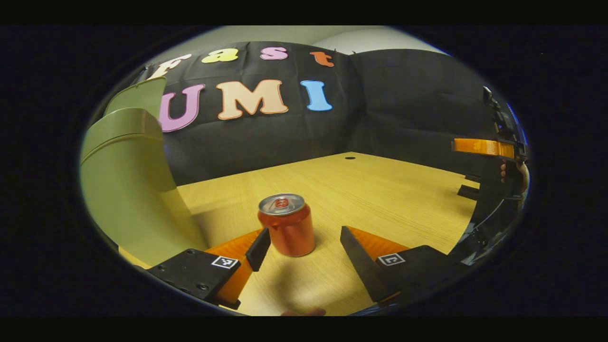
Prompt: Please give distance of the surface at x=351, y=132 from the wooden table at pixel x=380, y=199. (in cm) Roughly is fine. Digits only.
Response: 68

Prompt: Quick one: depth of the surface at x=351, y=132 (cm)? Roughly is fine. Digits only.
Response: 88

Prompt: Estimate how far the surface at x=284, y=101 lies from the red pop can at pixel x=286, y=224 in the physical scene. (in cm) Roughly is fine. Digits only.
Response: 73

Prompt: How far away does the red pop can at pixel x=286, y=224 sit from the point where this was shot (cm)? Roughly is fine. Digits only.
Response: 16

Prompt: please estimate depth for the wooden table at pixel x=380, y=199
(in cm) Roughly is fine. Digits only.
Response: 33

Prompt: distance camera the surface at x=301, y=156
(in cm) Roughly is fine. Digits only.
Response: 81

Prompt: Estimate the camera's range to the surface at x=284, y=101. (in cm) Roughly is fine. Digits only.
Response: 69

Prompt: Checking: how far is the surface at x=375, y=142 from the surface at x=277, y=282 (cm)? Roughly is fine. Digits only.
Response: 97

